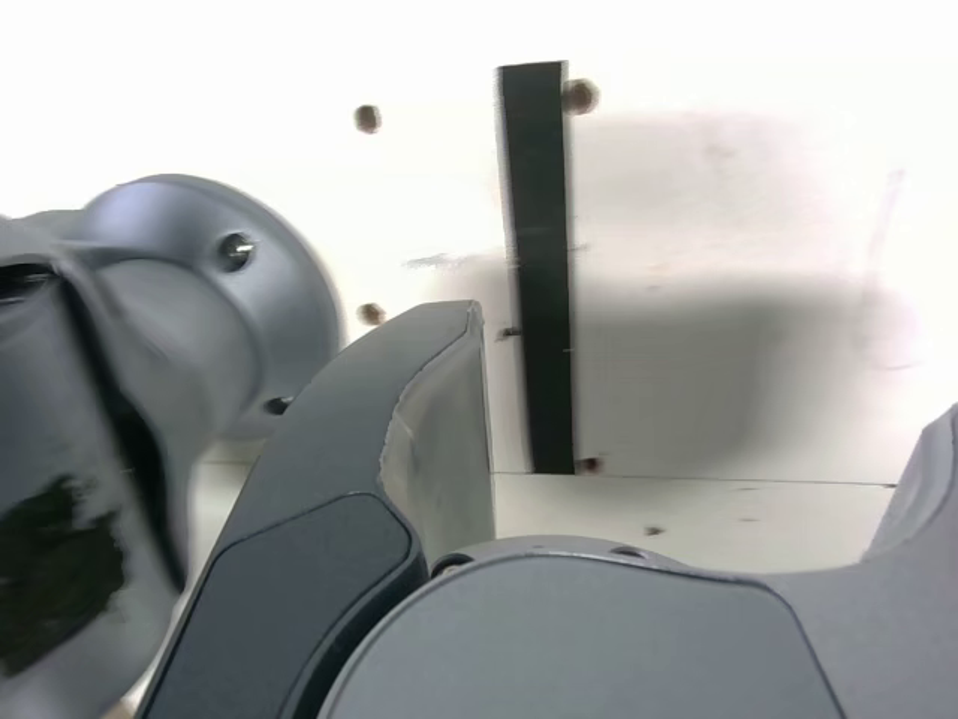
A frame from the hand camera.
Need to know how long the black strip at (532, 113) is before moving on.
14.7 centimeters
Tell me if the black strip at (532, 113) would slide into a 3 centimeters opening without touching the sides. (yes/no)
Yes
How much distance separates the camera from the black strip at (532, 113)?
17.0 centimeters
